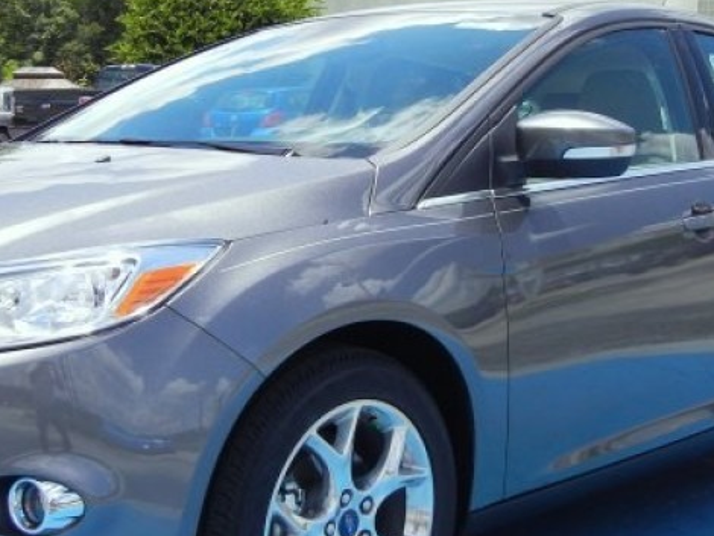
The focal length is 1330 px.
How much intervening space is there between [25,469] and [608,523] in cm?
230

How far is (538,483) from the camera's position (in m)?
3.43

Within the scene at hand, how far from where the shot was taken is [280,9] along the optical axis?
1253 inches

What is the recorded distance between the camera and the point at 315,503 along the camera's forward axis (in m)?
2.92

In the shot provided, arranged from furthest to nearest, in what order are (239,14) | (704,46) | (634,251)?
(239,14), (704,46), (634,251)

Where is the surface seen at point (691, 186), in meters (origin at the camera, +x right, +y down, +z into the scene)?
(0.99, -0.24, 3.93)

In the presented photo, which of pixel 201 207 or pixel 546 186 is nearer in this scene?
pixel 201 207

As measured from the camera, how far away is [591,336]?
11.4 ft

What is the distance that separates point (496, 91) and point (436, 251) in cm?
57

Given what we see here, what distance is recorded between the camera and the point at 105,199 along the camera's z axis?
295 centimetres

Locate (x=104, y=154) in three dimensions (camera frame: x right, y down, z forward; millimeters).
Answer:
(-686, -309, 3569)

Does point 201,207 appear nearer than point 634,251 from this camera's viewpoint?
Yes

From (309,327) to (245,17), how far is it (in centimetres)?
2926

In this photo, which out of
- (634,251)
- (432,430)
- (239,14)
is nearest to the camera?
(432,430)

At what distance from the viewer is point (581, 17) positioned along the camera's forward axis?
387cm

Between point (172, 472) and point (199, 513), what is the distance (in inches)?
4.8

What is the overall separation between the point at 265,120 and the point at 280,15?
2875 cm

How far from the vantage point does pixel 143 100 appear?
4.18m

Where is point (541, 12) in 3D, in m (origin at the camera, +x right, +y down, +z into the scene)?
(0.55, -0.76, 3.92)

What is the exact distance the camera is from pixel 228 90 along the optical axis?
4000 mm

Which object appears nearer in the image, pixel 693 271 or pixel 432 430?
pixel 432 430

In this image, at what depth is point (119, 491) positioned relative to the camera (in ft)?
8.43

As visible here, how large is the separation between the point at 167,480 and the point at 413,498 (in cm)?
73
